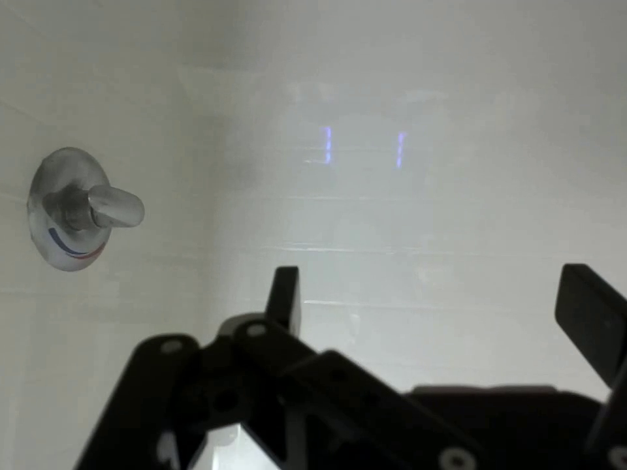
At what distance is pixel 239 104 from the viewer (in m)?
1.053

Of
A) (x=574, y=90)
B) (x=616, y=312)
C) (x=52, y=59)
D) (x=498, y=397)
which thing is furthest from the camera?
(x=574, y=90)

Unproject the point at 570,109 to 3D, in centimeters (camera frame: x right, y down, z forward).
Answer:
(47.6, -23.3, 86.1)

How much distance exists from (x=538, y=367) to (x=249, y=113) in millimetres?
768

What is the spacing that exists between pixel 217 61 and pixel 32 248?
0.563m

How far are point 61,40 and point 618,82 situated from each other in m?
0.912

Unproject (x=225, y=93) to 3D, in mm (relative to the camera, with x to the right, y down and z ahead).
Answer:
(-189, -305, 1049)

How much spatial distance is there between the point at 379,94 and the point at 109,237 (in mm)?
569

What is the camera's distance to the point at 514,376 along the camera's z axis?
0.859 meters

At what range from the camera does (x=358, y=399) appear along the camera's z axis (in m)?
0.085

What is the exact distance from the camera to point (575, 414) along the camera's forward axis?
0.088 meters

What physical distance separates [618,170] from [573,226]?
0.417ft

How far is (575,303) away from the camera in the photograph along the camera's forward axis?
0.146 meters

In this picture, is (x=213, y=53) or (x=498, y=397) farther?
(x=213, y=53)

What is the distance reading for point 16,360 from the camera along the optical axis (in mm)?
634

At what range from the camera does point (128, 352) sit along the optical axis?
34.20 inches

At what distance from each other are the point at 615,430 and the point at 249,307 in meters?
0.973

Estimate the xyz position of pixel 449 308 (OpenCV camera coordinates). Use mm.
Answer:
(260, 141, 900)

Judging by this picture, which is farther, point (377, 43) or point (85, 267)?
point (377, 43)

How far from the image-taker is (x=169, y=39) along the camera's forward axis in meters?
0.935

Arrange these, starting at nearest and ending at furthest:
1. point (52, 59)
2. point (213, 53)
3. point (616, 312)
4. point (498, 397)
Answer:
point (498, 397) < point (616, 312) < point (52, 59) < point (213, 53)

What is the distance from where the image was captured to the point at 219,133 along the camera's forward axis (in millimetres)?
1054

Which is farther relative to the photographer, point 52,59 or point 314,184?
point 314,184
